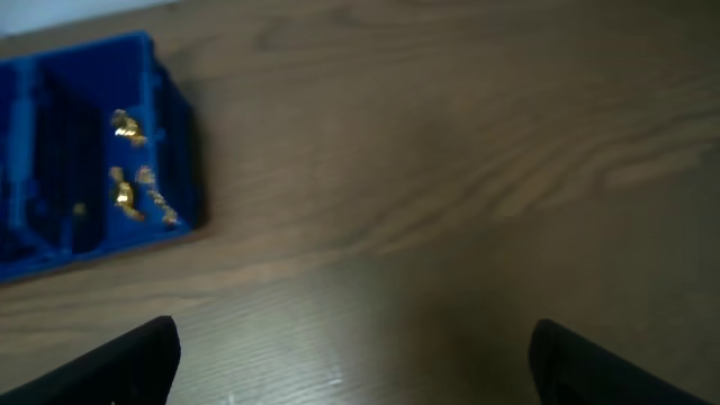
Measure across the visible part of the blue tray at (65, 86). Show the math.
Real span ~ 17.2 cm
Edge pixels: (63, 50), (108, 253)
Span in the image = sqrt((108 - 63)**2 + (253 - 50)**2) = 208 px
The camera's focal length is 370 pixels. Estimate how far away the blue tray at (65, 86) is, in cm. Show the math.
Depth = focal length * real span / span in the image = 370 * 17.2 / 208 = 30.6 cm
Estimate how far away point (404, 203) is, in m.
0.340
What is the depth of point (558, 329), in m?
0.089
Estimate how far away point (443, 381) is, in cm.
28.8
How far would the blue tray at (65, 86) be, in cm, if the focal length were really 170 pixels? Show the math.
Depth = focal length * real span / span in the image = 170 * 17.2 / 208 = 14.1 cm
